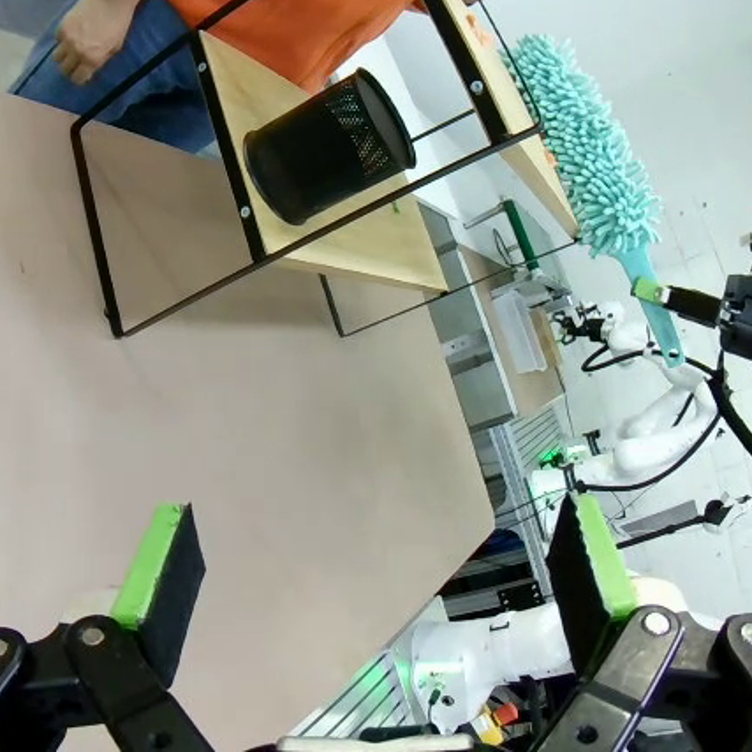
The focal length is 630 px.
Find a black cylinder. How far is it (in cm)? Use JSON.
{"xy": [340, 143], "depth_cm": 40.0}
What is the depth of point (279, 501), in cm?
67.9
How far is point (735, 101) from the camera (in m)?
2.60
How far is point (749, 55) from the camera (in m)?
2.57
